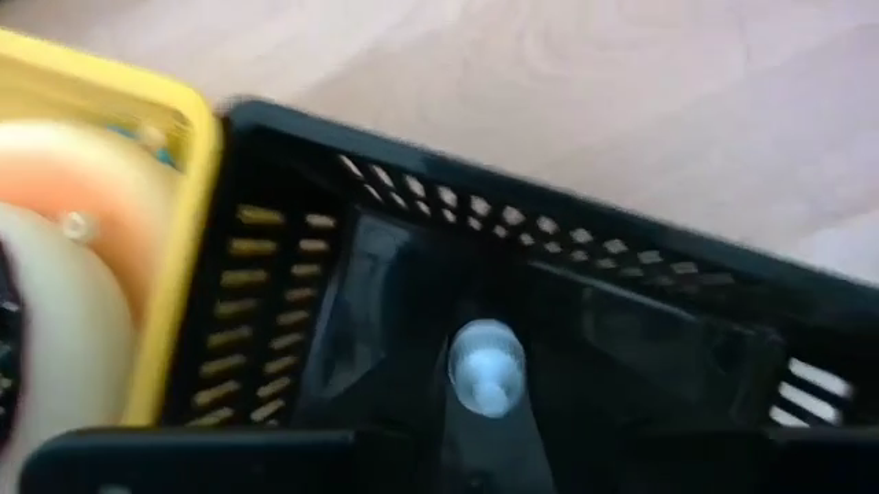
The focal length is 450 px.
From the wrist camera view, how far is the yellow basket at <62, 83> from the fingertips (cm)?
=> 10.5 cm.
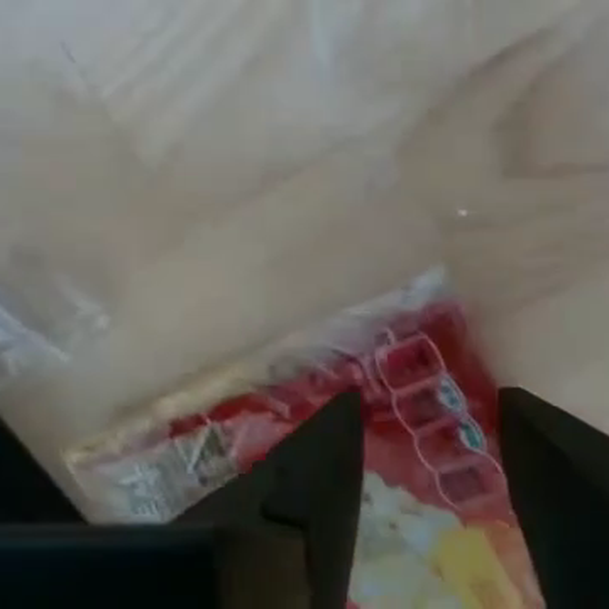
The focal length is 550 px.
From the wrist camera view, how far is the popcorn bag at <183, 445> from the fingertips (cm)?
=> 8.0 cm.
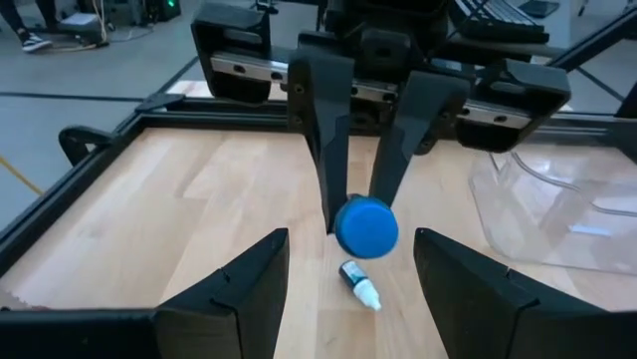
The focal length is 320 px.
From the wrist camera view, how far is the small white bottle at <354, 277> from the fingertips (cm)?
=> 18.5 cm.
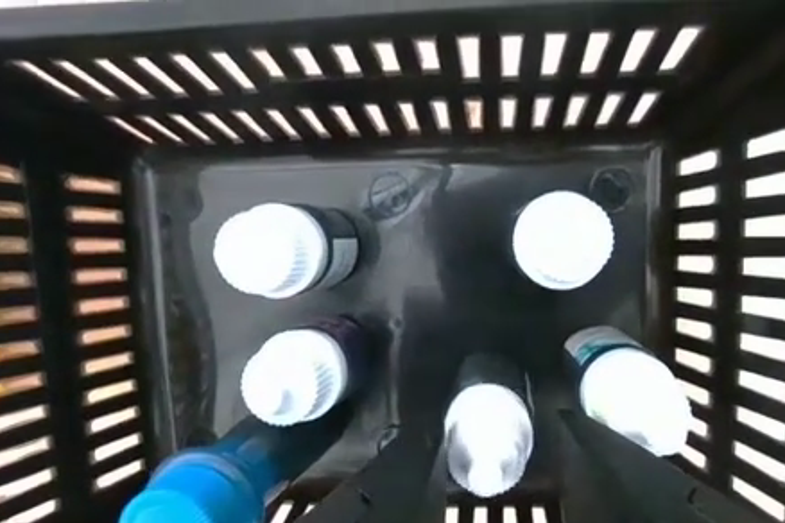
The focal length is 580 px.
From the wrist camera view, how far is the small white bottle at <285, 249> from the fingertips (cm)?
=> 5.3 cm.
